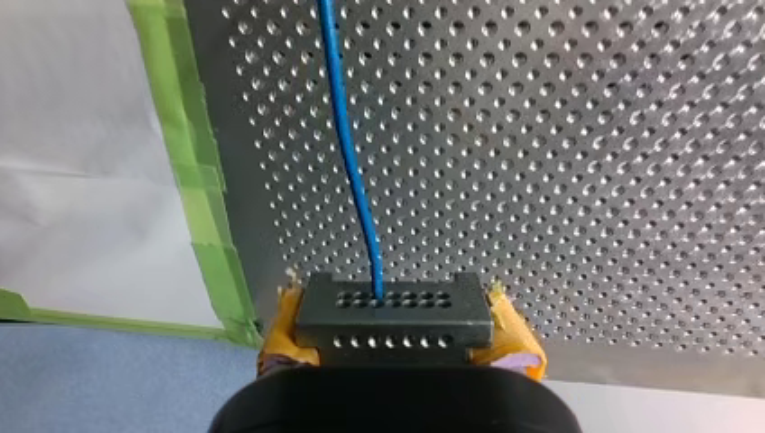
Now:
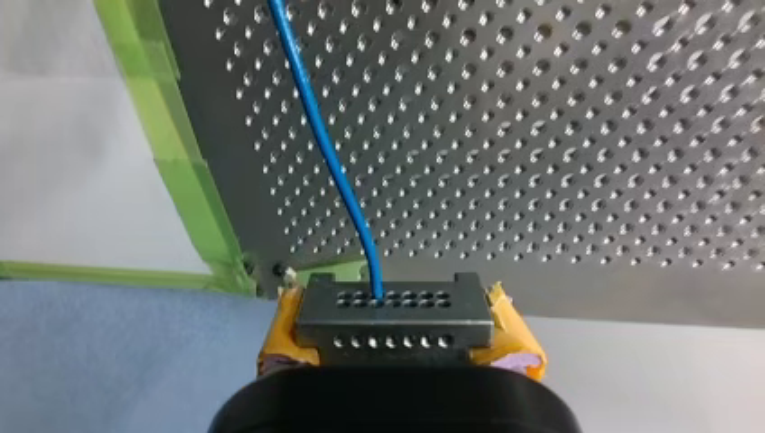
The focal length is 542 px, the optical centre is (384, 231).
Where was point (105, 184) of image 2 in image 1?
[143, 258]
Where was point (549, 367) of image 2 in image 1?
hidden
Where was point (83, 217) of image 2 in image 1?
[117, 280]
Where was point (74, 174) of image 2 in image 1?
[117, 248]
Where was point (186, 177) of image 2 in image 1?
[217, 258]
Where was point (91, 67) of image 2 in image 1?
[151, 176]
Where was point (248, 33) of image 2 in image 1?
[286, 167]
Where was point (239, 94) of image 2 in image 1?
[271, 205]
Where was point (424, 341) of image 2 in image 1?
moved
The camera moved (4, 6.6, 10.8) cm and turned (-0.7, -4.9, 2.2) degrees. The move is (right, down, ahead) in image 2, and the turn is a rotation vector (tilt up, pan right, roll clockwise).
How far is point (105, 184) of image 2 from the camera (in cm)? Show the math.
Same point in image 1: (143, 258)
Lens distortion: small
Without the rotation = (143, 258) rotated by (0.7, 4.9, -2.2) degrees = (198, 259)
Disparity in x = 198 - 105 = 93 px
Pixels from centre = 198 - 384 = -186 px
Depth = (focal length · move right - pixels from centre · move ahead) / disparity = (542 · 4 - (-186) · 10.8) / 93 = (2168 - (-2008.8)) / 93 = 4176.8 / 93 = 44.9 cm
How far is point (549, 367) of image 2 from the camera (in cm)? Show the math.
Same point in image 1: hidden, so can't triangulate
Depth ≈ 50.2 cm
